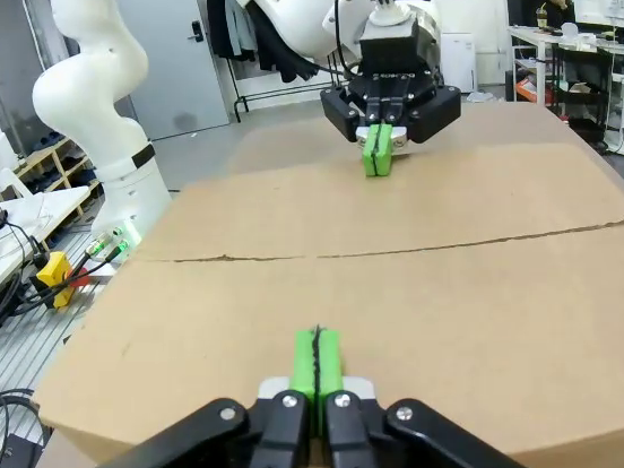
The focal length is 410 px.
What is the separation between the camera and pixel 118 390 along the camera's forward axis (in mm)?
154

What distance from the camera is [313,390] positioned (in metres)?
0.115

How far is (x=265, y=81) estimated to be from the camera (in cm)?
386.4

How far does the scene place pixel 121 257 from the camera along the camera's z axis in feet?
2.274

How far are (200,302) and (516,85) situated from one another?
10.219 feet

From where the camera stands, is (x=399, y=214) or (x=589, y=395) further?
(x=399, y=214)

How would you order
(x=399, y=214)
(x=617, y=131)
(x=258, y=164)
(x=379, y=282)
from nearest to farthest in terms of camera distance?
(x=379, y=282) < (x=399, y=214) < (x=258, y=164) < (x=617, y=131)

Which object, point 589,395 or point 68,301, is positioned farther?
point 68,301

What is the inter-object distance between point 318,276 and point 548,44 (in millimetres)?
2723

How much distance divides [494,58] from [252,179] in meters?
3.983

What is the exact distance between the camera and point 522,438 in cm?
11.1

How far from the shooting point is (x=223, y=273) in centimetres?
21.5

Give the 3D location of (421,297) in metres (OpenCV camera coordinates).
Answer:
(0.049, 0.028, 0.175)

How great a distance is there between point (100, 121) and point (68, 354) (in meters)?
0.491

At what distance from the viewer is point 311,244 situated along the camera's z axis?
0.224m

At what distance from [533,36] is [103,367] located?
2983mm

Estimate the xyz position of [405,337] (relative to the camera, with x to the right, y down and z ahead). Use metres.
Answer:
(0.038, 0.042, 0.158)

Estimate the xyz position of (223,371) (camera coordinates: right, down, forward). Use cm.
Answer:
(-3.6, 5.6, 15.6)

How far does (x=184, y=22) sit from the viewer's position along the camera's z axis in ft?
10.618

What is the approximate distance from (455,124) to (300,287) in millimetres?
554

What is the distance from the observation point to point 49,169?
265.0 cm

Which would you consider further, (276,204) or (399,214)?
(276,204)

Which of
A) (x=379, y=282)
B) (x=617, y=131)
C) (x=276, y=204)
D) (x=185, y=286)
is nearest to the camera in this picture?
(x=379, y=282)
